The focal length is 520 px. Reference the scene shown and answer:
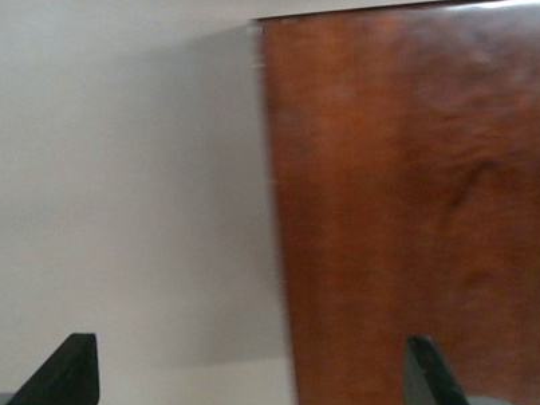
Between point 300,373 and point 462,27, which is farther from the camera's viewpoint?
point 300,373

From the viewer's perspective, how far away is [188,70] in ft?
1.84

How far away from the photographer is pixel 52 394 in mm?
126

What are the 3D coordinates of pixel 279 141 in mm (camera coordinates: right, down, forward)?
(7, -44, 368)

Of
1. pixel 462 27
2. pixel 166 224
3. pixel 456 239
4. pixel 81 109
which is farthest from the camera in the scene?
pixel 166 224

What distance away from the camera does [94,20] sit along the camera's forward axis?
546mm

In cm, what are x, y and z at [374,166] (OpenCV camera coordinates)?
(7.6, -2.6, 37.4)

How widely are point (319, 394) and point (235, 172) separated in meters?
0.27

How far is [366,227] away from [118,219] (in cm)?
33.7

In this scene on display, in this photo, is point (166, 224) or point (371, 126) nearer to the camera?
point (371, 126)

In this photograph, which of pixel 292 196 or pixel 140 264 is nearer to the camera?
pixel 292 196

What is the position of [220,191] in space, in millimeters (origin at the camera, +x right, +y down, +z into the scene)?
(-57, -14, 606)

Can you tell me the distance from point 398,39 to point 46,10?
1.284 ft

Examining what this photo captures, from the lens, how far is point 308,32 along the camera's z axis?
13.57 inches

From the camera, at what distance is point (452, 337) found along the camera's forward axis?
16.51 inches

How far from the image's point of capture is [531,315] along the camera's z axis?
41.4 cm

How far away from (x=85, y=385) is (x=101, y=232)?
1.628 feet

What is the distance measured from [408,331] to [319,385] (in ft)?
0.28

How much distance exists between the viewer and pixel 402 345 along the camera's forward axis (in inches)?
16.59

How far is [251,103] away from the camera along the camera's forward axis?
574mm

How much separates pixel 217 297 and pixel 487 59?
0.42 m

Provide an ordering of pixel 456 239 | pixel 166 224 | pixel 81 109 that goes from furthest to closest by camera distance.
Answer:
pixel 166 224 → pixel 81 109 → pixel 456 239

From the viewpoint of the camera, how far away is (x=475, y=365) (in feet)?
1.41
